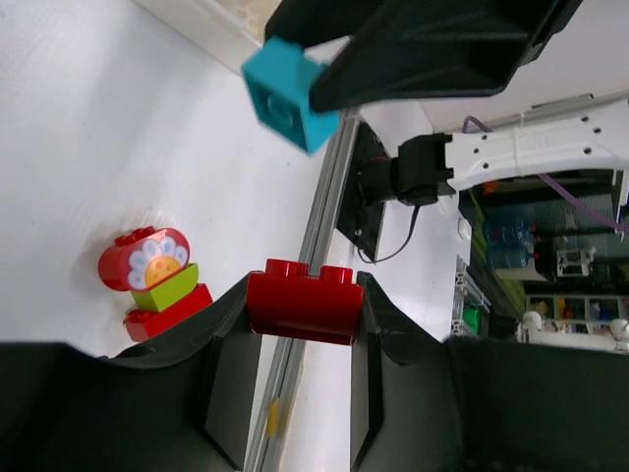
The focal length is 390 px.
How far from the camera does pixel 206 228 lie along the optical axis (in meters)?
0.373

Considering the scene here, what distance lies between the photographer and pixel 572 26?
595 millimetres

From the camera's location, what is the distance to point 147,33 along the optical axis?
0.337 m

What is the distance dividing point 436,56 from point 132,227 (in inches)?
10.48

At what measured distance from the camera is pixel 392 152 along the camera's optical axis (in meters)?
0.694

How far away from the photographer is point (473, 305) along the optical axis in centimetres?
102.9

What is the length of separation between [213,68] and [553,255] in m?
4.644

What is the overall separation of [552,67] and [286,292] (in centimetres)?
76.8

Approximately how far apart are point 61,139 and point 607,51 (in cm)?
77.9

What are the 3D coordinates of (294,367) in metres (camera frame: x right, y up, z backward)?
(-0.024, -0.150, -0.455)

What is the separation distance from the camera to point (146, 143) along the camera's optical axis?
32.9 centimetres

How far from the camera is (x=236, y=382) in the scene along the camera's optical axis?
0.100 meters

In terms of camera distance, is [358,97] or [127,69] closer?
[358,97]

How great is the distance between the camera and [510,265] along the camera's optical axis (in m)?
4.120

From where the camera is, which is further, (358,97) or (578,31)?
(578,31)

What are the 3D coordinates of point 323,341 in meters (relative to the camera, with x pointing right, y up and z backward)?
(0.003, -0.030, -0.114)

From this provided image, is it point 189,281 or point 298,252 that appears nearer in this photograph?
point 189,281

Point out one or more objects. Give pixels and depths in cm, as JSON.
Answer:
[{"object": "red brick", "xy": [303, 306], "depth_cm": 10.7}]
